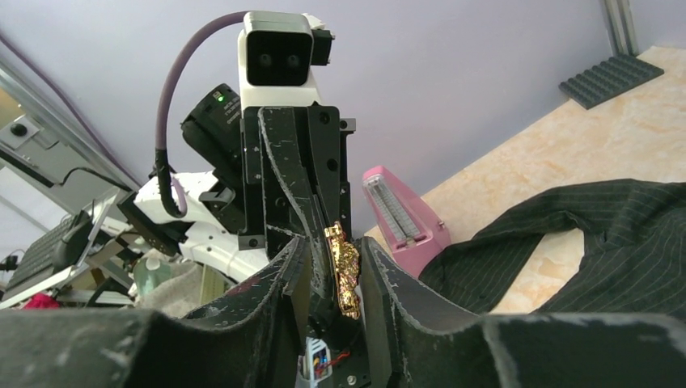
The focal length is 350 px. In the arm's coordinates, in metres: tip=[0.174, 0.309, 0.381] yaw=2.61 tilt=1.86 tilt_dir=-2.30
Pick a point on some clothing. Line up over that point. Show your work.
Clothing: at (627, 212)
Spot straight below the gripper: (348, 262)
Error right in the image ≈ 0.227 m
Error up in the image ≈ 0.235 m
Image right, in the arm's axes = (cos(yaw), sin(yaw)) = (cos(2.61), sin(2.61)) = (-0.862, 0.507)
Image up, in the arm's axes = (-sin(yaw), cos(yaw)) = (-0.507, -0.862)
Move = error right × image right + error up × image up = 0.227 × (-0.862, 0.507) + 0.235 × (-0.507, -0.862) = (-0.315, -0.087) m
New position = tip + move = (0.174, 0.309) + (-0.315, -0.087) = (-0.141, 0.222) m
Length of the move = √((-0.315)² + (-0.087)²) = 0.327 m
Lined up to begin with (within 0.02 m)? 0.327 ≥ 0.02, so no
